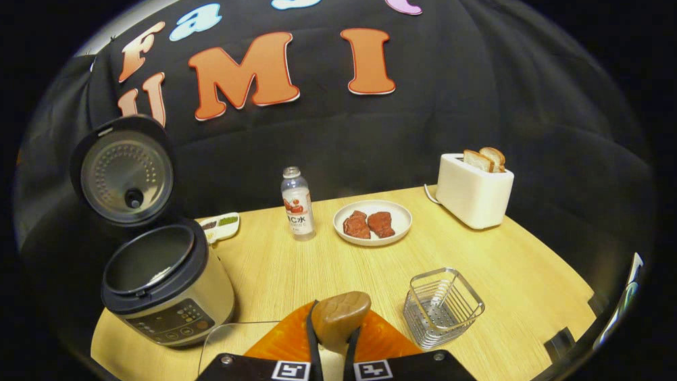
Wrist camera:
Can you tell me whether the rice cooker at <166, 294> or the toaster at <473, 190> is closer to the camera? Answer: The rice cooker
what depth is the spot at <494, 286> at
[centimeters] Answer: 28.4 centimeters
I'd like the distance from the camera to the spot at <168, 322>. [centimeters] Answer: 16.1 centimeters
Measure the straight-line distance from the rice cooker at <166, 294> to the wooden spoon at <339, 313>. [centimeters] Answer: 22.3 centimeters
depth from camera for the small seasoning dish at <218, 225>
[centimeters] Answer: 63.7 centimeters
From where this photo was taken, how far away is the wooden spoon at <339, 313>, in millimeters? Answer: 95 millimeters
